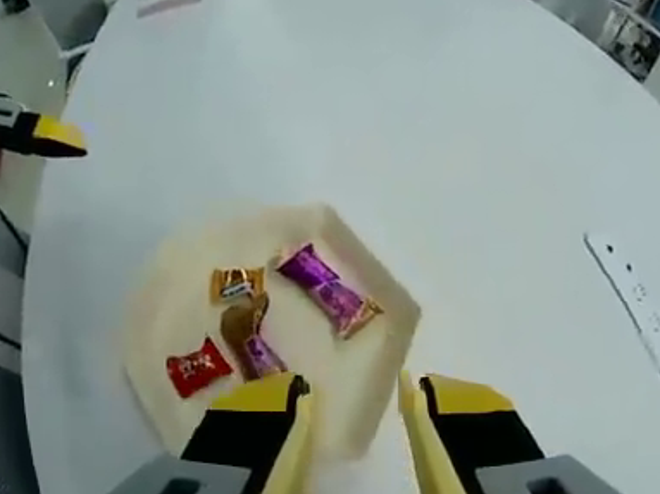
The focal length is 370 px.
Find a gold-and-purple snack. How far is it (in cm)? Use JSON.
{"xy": [348, 312], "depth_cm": 25.5}
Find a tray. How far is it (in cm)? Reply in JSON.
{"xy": [169, 317], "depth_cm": 24.5}
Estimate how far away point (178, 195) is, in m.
0.320
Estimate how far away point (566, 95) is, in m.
0.547
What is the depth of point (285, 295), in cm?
27.1
